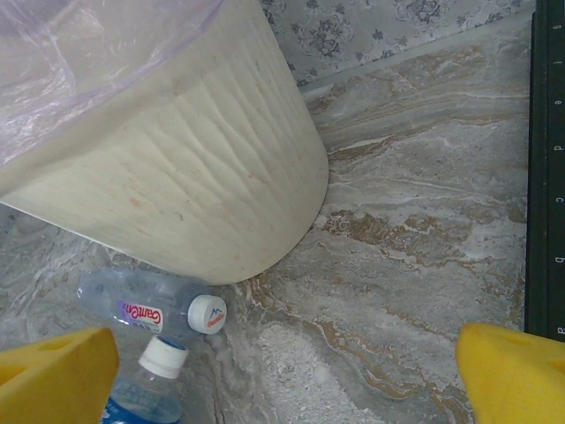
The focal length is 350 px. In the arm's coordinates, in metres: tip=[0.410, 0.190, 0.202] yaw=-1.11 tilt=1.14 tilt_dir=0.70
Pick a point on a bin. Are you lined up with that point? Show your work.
Bin: at (194, 168)
Where the gripper would land if lowered vertically: (415, 411)
Gap right in the image: about -0.076 m
Gap up in the image: about 0.121 m
Image right, in the arm's axes = (cos(yaw), sin(yaw)) = (cos(-1.11), sin(-1.11)) = (0.445, -0.896)
Image up, in the arm's axes = (-sin(yaw), cos(yaw)) = (0.896, 0.445)
Move = gap right * image right + gap up * image up = -0.076 * (0.445, -0.896) + 0.121 * (0.896, 0.445) = (0.075, 0.122) m
New position = tip + move = (0.410, 0.190) + (0.075, 0.122) = (0.485, 0.312) m
Length of the move = sqrt(0.075^2 + 0.122^2) = 0.143 m
Lined up (within 0.02 m)? 0.143 >= 0.02, so no
